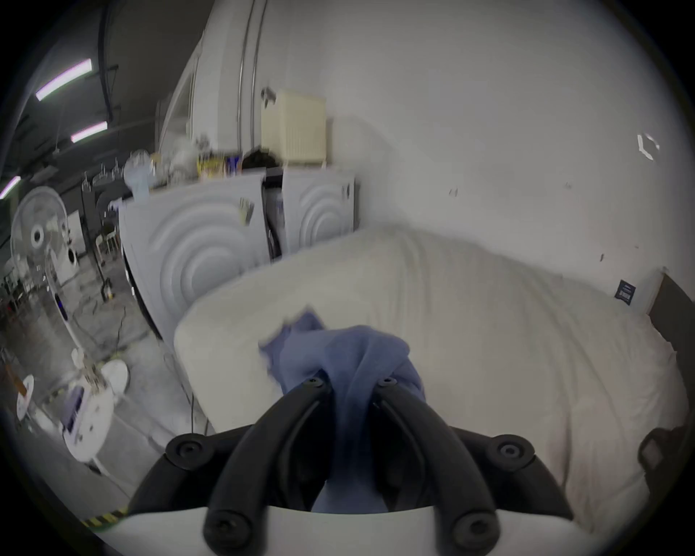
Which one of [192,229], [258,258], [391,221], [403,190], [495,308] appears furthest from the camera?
[391,221]

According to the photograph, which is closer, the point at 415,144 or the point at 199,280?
the point at 199,280

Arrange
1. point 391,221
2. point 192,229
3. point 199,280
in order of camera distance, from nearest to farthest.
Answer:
point 192,229 < point 199,280 < point 391,221

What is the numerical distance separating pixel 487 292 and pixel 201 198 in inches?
38.42

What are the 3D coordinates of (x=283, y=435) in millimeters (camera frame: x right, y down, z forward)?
(-21, 51, 52)

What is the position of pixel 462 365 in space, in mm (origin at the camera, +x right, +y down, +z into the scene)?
(223, 169, 338)

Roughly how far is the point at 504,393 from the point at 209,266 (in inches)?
35.63

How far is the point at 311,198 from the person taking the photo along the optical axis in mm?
949

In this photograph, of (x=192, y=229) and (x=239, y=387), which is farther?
(x=192, y=229)

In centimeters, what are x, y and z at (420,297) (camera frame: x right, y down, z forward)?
(19.9, 5.0, 54.0)

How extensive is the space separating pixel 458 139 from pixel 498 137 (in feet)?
0.735

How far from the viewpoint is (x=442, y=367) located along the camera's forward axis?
34.1 cm

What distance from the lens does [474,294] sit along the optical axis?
543 mm

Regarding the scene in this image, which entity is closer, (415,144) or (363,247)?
(363,247)

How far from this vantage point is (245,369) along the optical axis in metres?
0.346

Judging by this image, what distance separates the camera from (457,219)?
1.028m

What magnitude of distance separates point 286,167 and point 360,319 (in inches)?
39.37

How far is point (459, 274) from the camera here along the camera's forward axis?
654 millimetres

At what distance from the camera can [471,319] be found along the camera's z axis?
450 mm

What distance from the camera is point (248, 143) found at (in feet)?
4.239

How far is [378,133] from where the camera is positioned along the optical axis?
42.88 inches

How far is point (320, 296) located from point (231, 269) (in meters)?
0.423

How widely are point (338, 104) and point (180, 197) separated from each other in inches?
50.14
